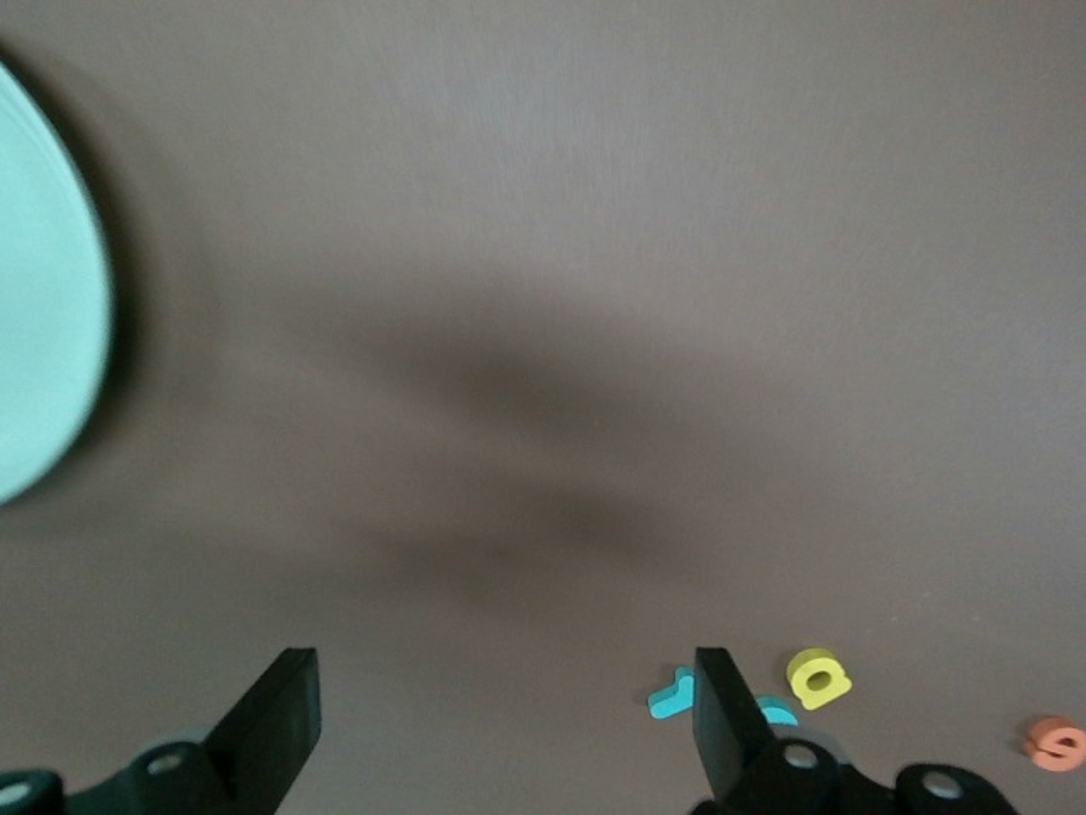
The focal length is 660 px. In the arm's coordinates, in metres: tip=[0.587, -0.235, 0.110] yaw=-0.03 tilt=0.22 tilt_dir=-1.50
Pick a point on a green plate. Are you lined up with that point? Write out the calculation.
Green plate: at (55, 264)
Spot straight below the gripper: (516, 478)
Error right in the picture: about -0.168 m
Error up in the picture: about 0.092 m
Picture right, in the arm's axes = (cos(yaw), sin(yaw)) = (cos(-0.03), sin(-0.03)) = (1.000, -0.030)
Picture up, in the arm's axes = (-sin(yaw), cos(yaw)) = (0.030, 1.000)
Move = error right * picture right + error up * picture up = -0.168 * (1.000, -0.030) + 0.092 * (0.030, 1.000) = (-0.165, 0.097) m
New position = tip + move = (0.587, -0.235) + (-0.165, 0.097) = (0.422, -0.138) m
Distance to move = sqrt((-0.165)^2 + 0.097^2) = 0.191 m
Lined up (within 0.02 m)? 0.191 >= 0.02, so no
